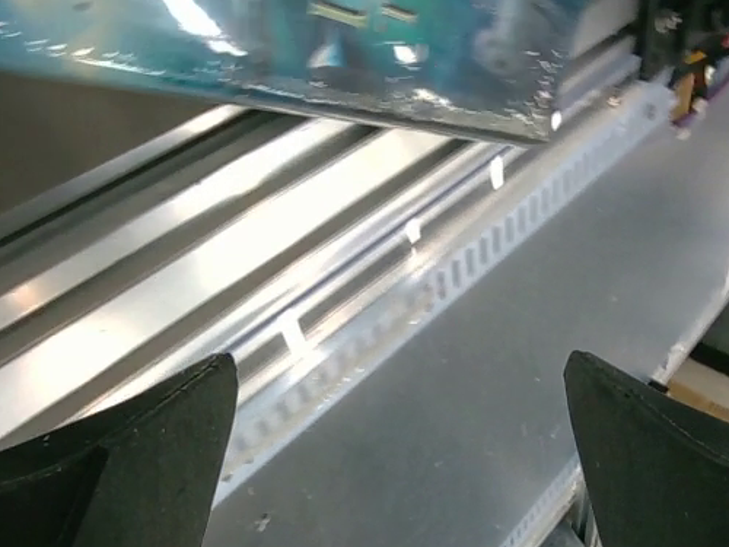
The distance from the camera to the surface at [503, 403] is 39.8 cm.
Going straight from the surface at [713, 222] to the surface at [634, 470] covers 61.7 cm.
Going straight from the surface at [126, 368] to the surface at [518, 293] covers 23.7 cm.
